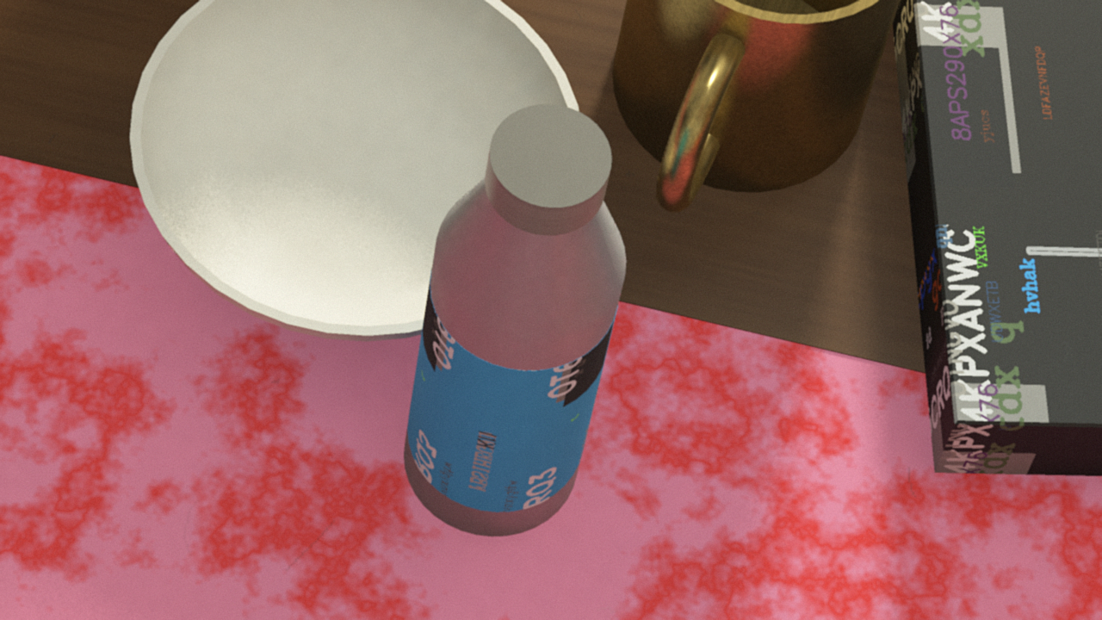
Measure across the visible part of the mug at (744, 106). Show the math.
Physical size ≈ 7.3 cm
Opposite edges: (618, 106), (865, 106)
Size in the image = 865 − 618 = 247 px
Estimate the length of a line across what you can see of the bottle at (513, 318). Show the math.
Physical size ≈ 4.8 cm
Opposite edges: (427, 299), (609, 340)
Size in the image = √((609 − 427)² + (340 − 299)²) = 187 px
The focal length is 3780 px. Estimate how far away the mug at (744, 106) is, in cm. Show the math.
Distance from the camera = focal length × physical size ÷ size in the image = 3780 × 7.3 ÷ 247 = 111.7 cm
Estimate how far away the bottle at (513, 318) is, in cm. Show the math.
Distance from the camera = focal length × physical size ÷ size in the image = 3780 × 4.8 ÷ 187 = 97.0 cm
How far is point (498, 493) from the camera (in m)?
1.022
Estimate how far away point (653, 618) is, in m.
1.037
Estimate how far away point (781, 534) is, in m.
1.054
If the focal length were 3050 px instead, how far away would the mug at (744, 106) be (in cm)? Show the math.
Distance from the camera = focal length × physical size ÷ size in the image = 3050 × 7.3 ÷ 247 = 90.1 cm
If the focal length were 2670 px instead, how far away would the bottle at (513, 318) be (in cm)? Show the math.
Distance from the camera = focal length × physical size ÷ size in the image = 2670 × 4.8 ÷ 187 = 68.5 cm
